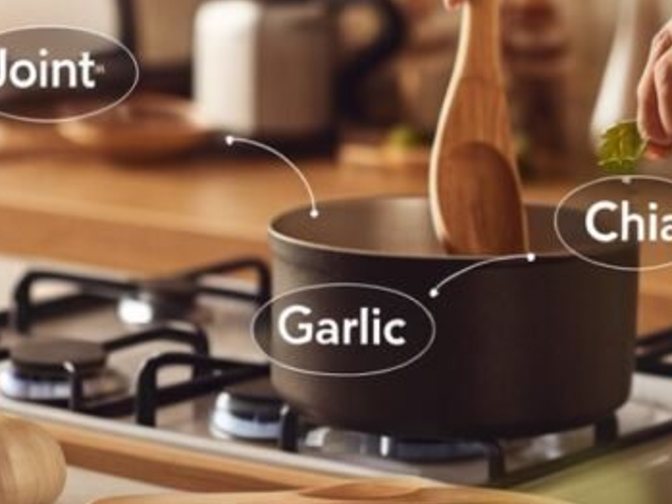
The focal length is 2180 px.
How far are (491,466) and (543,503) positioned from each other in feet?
0.34

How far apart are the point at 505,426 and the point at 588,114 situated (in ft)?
5.07

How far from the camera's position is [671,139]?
106 cm

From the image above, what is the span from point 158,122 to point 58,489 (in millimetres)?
1453

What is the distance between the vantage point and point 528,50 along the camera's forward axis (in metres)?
2.58

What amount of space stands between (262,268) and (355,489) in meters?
0.57

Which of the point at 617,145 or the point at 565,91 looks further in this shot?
the point at 565,91

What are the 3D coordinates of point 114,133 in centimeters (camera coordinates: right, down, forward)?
(-26, -14, 254)

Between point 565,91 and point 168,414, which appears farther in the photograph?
point 565,91

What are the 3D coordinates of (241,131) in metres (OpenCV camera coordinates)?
(-0.11, -0.15, 2.65)

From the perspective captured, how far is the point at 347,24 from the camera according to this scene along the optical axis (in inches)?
110

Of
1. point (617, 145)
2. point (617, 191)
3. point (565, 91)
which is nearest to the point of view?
point (617, 145)

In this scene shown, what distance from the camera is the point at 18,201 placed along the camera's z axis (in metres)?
2.40

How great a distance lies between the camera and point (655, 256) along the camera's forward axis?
7.07 ft

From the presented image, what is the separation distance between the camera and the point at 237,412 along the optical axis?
134cm

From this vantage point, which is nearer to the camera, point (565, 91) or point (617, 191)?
point (617, 191)

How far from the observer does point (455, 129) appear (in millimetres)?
1268

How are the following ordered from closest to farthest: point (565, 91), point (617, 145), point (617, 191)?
1. point (617, 145)
2. point (617, 191)
3. point (565, 91)

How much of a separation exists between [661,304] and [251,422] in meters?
0.75

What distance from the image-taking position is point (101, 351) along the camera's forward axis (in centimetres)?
144

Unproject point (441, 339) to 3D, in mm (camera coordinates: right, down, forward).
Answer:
(57, 47, 1177)

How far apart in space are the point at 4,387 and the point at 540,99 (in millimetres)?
1275

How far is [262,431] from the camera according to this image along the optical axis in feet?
4.34
